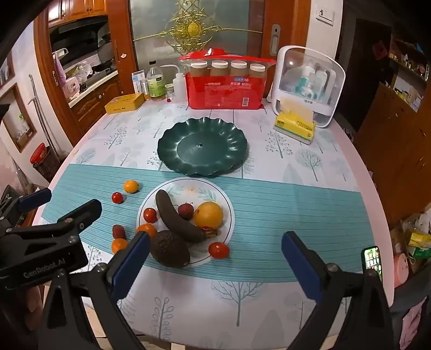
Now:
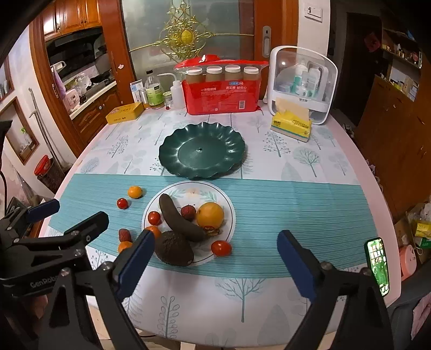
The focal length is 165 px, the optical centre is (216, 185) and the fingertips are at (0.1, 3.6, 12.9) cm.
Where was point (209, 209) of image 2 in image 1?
[208, 209]
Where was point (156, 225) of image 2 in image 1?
[151, 222]
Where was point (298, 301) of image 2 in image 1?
[294, 306]
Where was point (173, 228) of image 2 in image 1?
[170, 228]
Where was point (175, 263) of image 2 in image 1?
[171, 264]
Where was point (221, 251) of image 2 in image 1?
[219, 253]
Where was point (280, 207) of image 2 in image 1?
[280, 210]
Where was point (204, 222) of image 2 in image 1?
[201, 222]
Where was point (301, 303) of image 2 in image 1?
[296, 309]
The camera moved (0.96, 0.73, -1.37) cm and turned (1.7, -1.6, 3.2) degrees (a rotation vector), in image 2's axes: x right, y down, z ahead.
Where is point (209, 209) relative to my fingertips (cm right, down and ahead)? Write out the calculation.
In image 1: (208, 209)
Lens distortion: small
Without the rotation = (208, 209) rotated by (-1.7, 1.6, -3.2) degrees = (214, 214)
Parallax in x = 214 − 209 = 5 px, too small to triangulate
Depth by eye ≈ 29.7 cm
Right of the camera ≈ -1.2 cm
Down from the camera ≈ 4.5 cm
From the fingertips = (right, down, depth) − fingertips = (-1.2, 4.5, 29.7) − (0.1, 3.6, 12.9) = (-1.3, 0.9, 16.8) cm
Between the fingers? no
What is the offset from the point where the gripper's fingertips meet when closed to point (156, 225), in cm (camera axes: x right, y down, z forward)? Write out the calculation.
In image 1: (151, 222)
Lens distortion: small
Without the rotation = (151, 222) rotated by (-1.7, 1.6, -3.2) degrees = (158, 230)
Parallax in y = 230 − 225 = 5 px, too small to triangulate
Depth by eye ≈ 32.3 cm
Right of the camera ≈ -12.7 cm
Down from the camera ≈ 8.4 cm
From the fingertips = (right, down, depth) − fingertips = (-12.7, 8.4, 32.3) − (0.1, 3.6, 12.9) = (-12.8, 4.8, 19.4) cm
Between the fingers? no
